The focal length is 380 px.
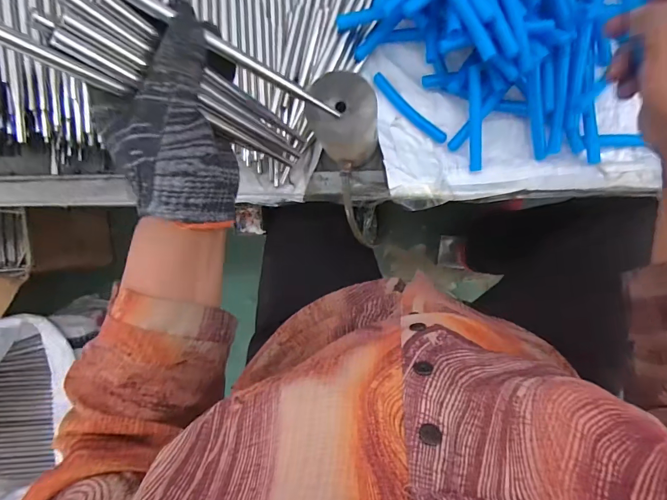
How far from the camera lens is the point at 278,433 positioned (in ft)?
0.686

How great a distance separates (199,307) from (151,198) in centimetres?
8.8

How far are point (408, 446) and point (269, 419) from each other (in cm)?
7.9

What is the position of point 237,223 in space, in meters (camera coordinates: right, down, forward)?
(-0.128, -0.036, 0.531)

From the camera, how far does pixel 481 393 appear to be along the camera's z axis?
225 millimetres

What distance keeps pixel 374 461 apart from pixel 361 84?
277 mm

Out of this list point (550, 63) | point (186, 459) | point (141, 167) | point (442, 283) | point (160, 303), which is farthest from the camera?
point (442, 283)

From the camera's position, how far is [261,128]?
31.6 cm

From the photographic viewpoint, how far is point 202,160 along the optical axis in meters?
0.252

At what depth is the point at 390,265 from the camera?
99.6 centimetres

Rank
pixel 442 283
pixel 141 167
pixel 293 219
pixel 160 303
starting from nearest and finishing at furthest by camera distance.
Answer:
pixel 141 167 → pixel 160 303 → pixel 293 219 → pixel 442 283

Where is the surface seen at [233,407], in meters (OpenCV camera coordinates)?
(-0.060, 0.096, 0.239)

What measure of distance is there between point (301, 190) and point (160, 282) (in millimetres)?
202

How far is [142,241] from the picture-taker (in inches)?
10.68

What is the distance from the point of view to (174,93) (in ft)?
0.772

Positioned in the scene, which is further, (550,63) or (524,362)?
(550,63)

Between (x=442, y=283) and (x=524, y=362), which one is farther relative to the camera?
(x=442, y=283)

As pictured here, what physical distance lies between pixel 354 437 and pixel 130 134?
0.218 meters

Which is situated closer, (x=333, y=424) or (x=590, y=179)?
(x=333, y=424)

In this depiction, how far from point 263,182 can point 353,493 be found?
0.346 meters

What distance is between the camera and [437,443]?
0.200m

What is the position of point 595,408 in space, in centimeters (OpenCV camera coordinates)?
(15.1, 9.1, 21.0)

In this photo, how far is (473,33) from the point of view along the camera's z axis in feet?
1.134
